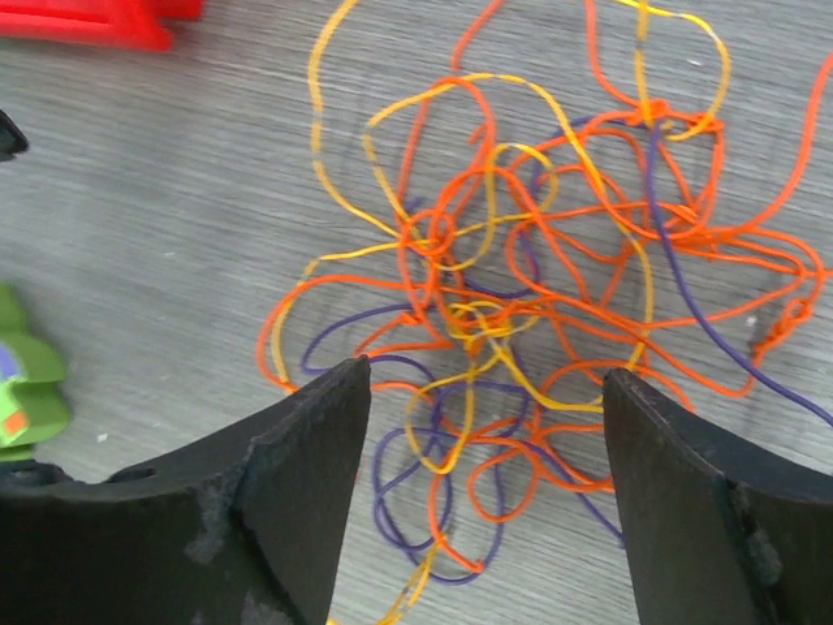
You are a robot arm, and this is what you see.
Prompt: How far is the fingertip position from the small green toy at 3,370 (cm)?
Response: 19.5 cm

